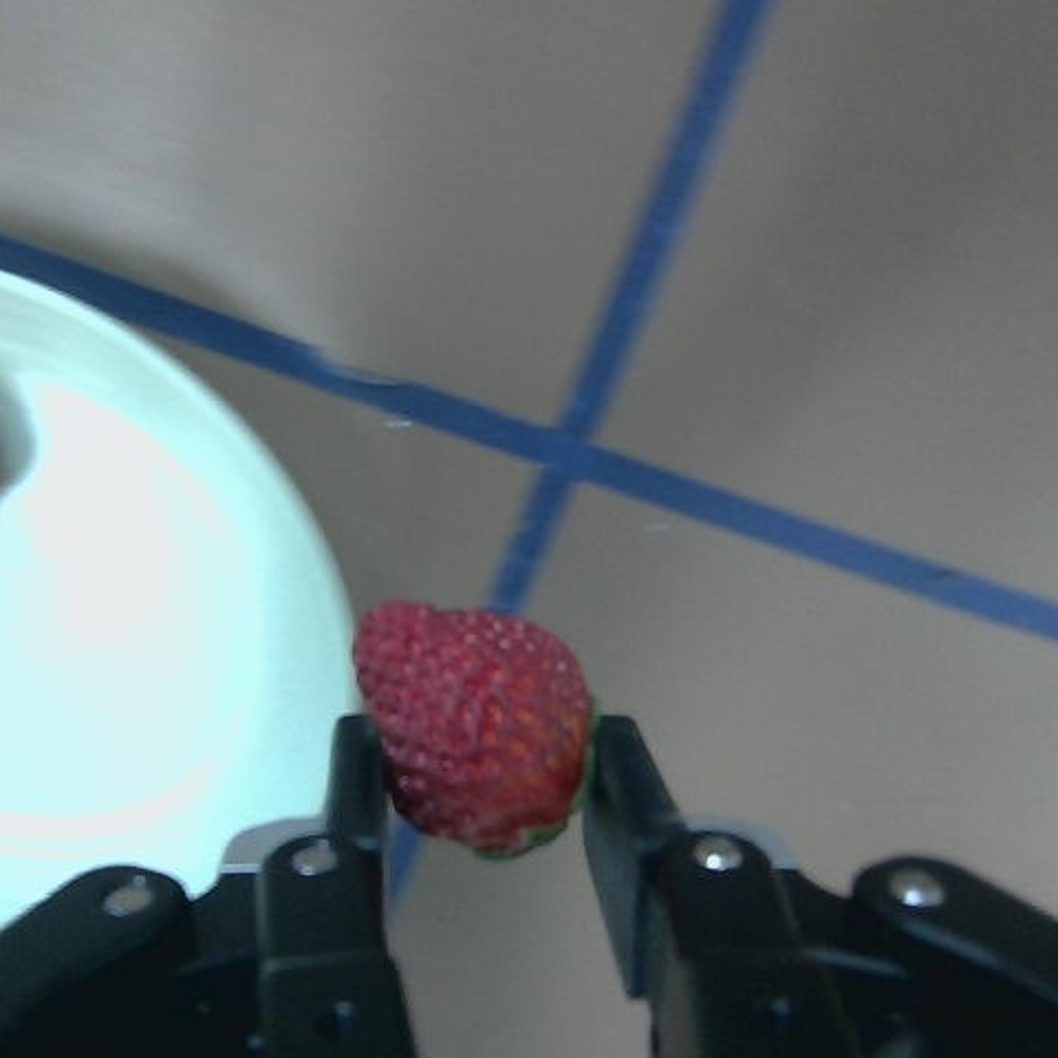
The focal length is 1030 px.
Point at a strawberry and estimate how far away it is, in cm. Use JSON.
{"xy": [477, 695], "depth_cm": 14.2}
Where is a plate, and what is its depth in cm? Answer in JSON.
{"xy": [100, 677], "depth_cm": 27.8}
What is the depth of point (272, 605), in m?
0.26
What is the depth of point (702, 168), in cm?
22.3
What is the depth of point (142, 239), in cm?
23.6
